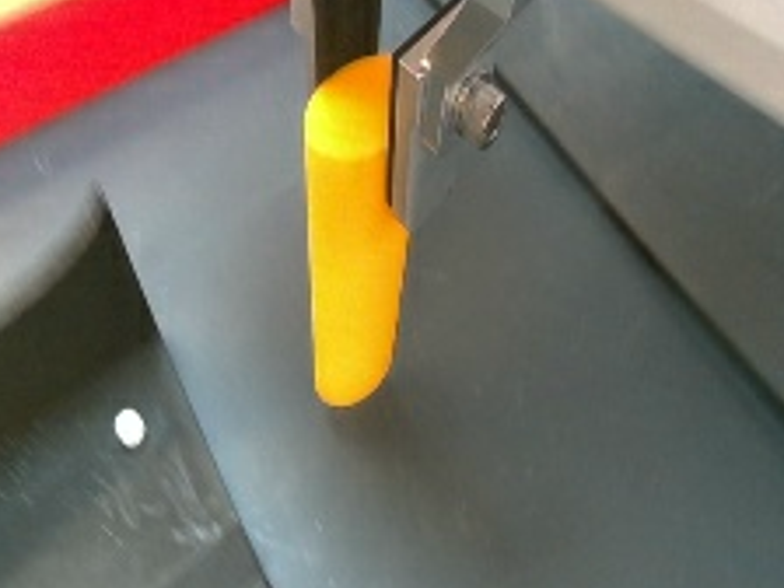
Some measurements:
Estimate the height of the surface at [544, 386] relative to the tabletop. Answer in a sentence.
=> Measured up from the tabletop, the surface at [544, 386] is at 0.0 cm.
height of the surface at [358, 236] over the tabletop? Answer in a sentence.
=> Measured up from the tabletop, the surface at [358, 236] is at 9.0 cm.
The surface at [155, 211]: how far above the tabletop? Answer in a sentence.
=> Measured up from the tabletop, the surface at [155, 211] is at 0.0 cm.
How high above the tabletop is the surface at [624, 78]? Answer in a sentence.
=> Measured up from the tabletop, the surface at [624, 78] is at 3.6 cm.
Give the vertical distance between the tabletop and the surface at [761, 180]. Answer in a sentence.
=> The surface at [761, 180] is 4.3 cm above the tabletop.
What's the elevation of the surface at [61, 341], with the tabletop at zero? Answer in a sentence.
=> Relative to the tabletop, the height of the surface at [61, 341] is 3.6 cm.
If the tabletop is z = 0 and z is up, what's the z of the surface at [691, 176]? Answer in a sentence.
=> Relative to the tabletop, the height of the surface at [691, 176] is 3.1 cm.
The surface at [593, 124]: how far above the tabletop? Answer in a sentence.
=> Relative to the tabletop, the height of the surface at [593, 124] is 2.0 cm.
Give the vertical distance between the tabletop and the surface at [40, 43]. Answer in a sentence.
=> The surface at [40, 43] is 3.5 cm above the tabletop.
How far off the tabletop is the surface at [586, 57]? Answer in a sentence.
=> Measured up from the tabletop, the surface at [586, 57] is at 3.2 cm.
